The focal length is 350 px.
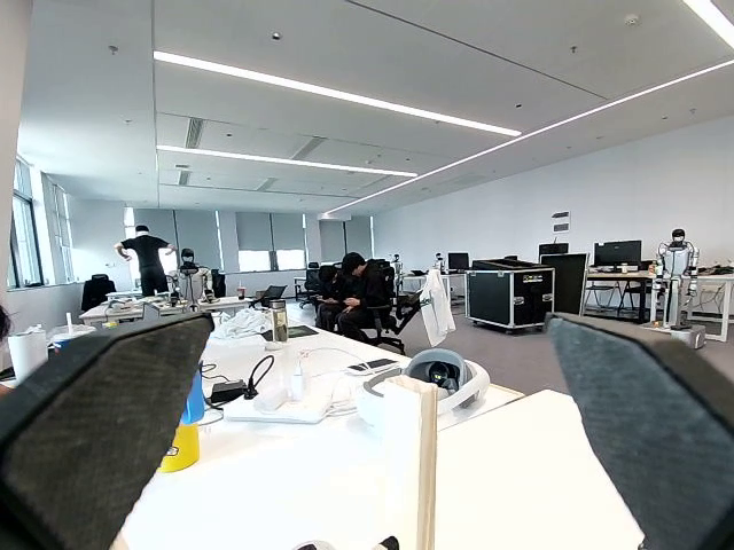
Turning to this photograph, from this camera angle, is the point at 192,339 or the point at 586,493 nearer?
the point at 192,339

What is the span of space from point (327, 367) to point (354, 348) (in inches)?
9.09

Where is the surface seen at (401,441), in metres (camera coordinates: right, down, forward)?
(0.018, 0.093, 0.227)

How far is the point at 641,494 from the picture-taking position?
5.9 centimetres

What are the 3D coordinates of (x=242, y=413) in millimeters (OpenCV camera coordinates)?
(-279, 239, 735)

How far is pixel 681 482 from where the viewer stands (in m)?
0.051

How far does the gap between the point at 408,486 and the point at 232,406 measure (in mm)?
648

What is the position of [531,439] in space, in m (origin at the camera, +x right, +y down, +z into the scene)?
(0.269, 0.239, 0.597)

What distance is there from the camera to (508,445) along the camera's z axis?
0.581 meters

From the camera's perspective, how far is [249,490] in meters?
0.504

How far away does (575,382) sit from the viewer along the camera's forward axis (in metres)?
0.075

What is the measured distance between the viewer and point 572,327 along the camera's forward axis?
7.5cm

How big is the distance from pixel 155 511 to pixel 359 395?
1.159 ft

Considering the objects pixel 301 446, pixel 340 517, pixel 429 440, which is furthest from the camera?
pixel 301 446

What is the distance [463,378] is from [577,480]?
26.1 cm

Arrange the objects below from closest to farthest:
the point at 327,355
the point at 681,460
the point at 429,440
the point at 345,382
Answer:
the point at 681,460, the point at 429,440, the point at 345,382, the point at 327,355

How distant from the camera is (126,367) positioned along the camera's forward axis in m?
0.060

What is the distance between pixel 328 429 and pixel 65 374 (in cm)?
68.0

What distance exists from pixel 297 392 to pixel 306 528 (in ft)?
1.173

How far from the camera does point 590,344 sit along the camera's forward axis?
70mm

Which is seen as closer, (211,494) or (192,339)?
(192,339)

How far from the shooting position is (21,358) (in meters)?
0.995

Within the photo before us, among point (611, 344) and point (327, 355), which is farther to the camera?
point (327, 355)
